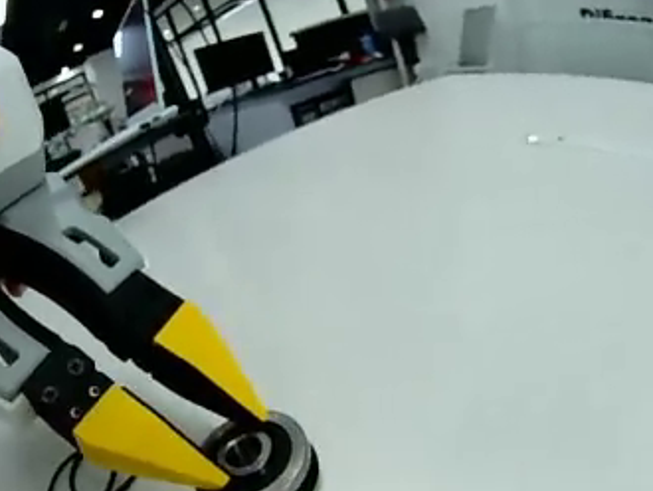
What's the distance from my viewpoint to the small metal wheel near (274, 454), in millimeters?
Roughly 120 mm.
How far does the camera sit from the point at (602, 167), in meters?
Roughly 0.313 m.
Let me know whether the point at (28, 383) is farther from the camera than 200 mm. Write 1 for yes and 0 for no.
0
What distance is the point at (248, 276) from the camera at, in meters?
Roughly 0.282 m.
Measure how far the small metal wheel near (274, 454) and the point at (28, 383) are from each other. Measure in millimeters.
Roughly 80 mm.
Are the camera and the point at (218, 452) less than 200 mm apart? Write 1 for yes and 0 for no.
1
